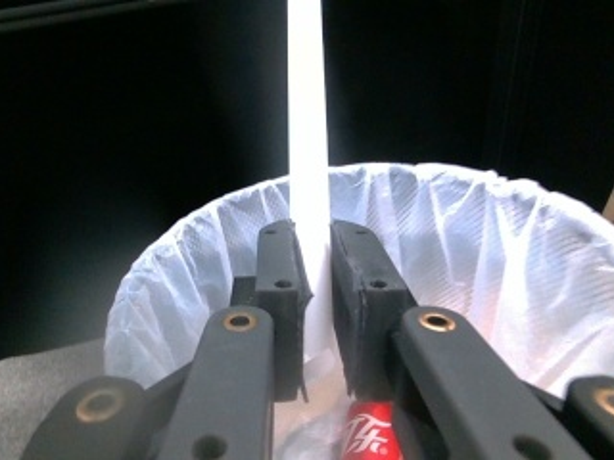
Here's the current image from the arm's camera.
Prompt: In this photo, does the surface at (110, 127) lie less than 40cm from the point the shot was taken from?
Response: No.

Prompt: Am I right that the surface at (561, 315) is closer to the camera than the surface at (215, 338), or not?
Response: No.

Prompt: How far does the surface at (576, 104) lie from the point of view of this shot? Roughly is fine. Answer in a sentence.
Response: That's 119cm.

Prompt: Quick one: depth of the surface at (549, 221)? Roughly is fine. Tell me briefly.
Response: Approximately 23cm.

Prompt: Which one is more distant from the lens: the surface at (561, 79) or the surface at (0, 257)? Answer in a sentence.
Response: The more distant is the surface at (561, 79).

